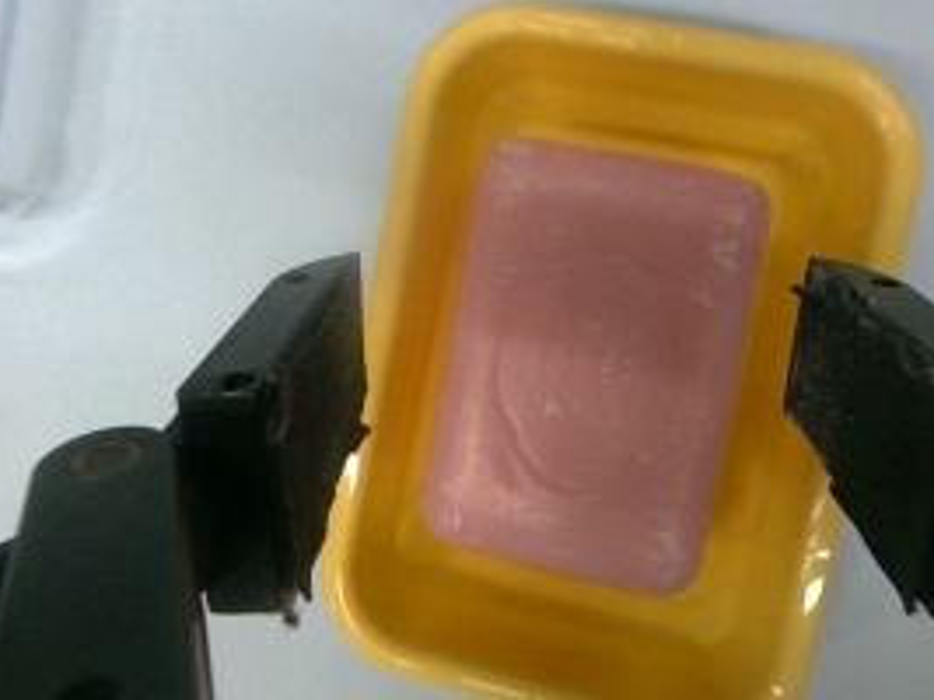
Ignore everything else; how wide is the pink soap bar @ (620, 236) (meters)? Best guess: 0.051m.
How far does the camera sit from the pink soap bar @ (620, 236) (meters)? 0.132m or so.
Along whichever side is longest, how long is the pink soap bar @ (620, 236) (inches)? Approximately 3.0in.
